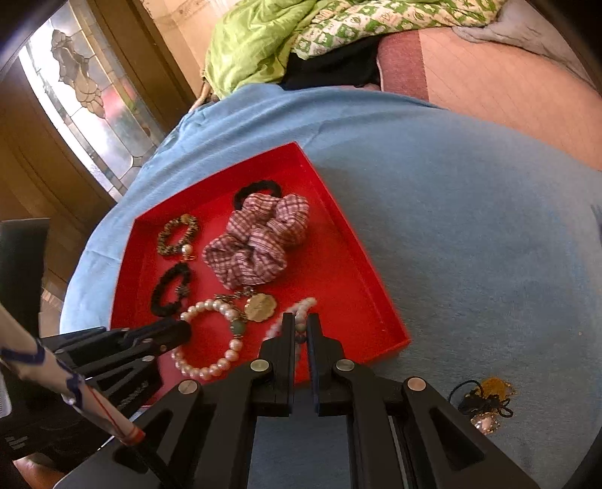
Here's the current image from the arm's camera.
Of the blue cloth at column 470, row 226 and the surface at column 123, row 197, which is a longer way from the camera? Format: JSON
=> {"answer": "surface at column 123, row 197"}
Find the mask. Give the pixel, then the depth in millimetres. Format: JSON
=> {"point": null, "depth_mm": null}
